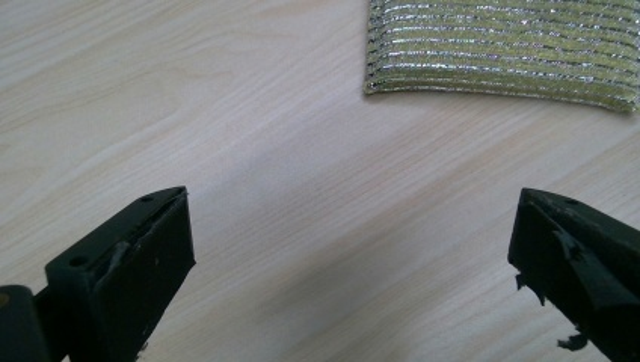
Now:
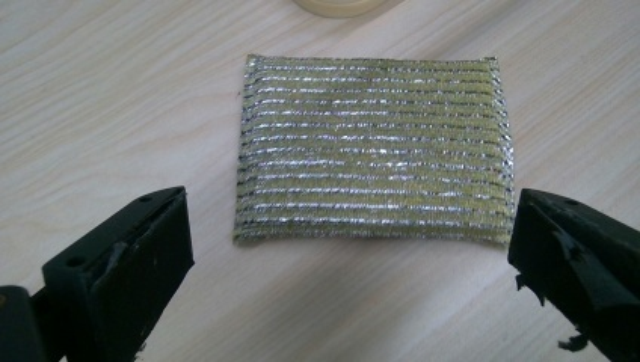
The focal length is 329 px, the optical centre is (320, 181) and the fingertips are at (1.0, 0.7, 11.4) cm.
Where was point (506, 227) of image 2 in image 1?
[636, 85]
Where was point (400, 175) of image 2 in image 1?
[535, 32]
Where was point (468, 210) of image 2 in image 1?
[602, 67]
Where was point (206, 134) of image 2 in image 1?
out of view
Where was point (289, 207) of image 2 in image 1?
[424, 55]
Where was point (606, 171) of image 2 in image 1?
out of view
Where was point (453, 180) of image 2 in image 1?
[588, 39]
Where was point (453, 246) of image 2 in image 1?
[575, 111]
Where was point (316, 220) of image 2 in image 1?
[451, 68]
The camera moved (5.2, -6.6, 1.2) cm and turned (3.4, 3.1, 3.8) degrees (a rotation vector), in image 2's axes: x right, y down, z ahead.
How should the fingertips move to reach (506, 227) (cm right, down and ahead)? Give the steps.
In image 1: (636, 85)
Lens distortion: small
Without the rotation = (636, 85) rotated by (-3.4, -3.1, -3.8) degrees = (593, 91)
Disparity in y = 91 - 227 = -136 px
Pixels from centre = 91 - 181 = -90 px
Depth = (focal length × move down - pixels from centre × move ahead) / disparity = (329 × (-6.6) - (-90) × 1.2) / (-136) = (-2171.4 - (-108)) / (-136) = -2063.4 / (-136) = 15.2 cm
Right of the camera = (x - centre x) × depth / focal length = (506 - 320) × 15.2 / 329 = 8.6 cm
Down from the camera = (y - centre y) × depth / focal length = (227 - 181) × 15.2 / 329 = 2.1 cm
Offset = (right, down, depth) - fingertips = (8.6, 2.1, 15.2) - (1.0, 0.7, 11.4) = (7.6, 1.4, 3.8) cm
Between the fingers? no
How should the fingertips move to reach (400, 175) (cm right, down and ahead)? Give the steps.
In image 1: (535, 32)
Lens distortion: small
Without the rotation = (535, 32) rotated by (-3.4, -3.1, -3.8) degrees = (497, 47)
Disparity in y = 47 - 175 = -128 px
Pixels from centre = 47 - 181 = -134 px
Depth = (focal length × move down - pixels from centre × move ahead) / disparity = (329 × (-6.6) - (-134) × 1.2) / (-128) = (-2171.4 - (-160.8)) / (-128) = -2010.6 / (-128) = 15.7 cm
Right of the camera = (x - centre x) × depth / focal length = (400 - 320) × 15.7 / 329 = 3.8 cm
Down from the camera = (y - centre y) × depth / focal length = (175 - 181) × 15.7 / 329 = -0.3 cm
Offset = (right, down, depth) - fingertips = (3.8, -0.3, 15.7) - (1.0, 0.7, 11.4) = (2.8, -1.0, 4.3) cm
Between the fingers? no
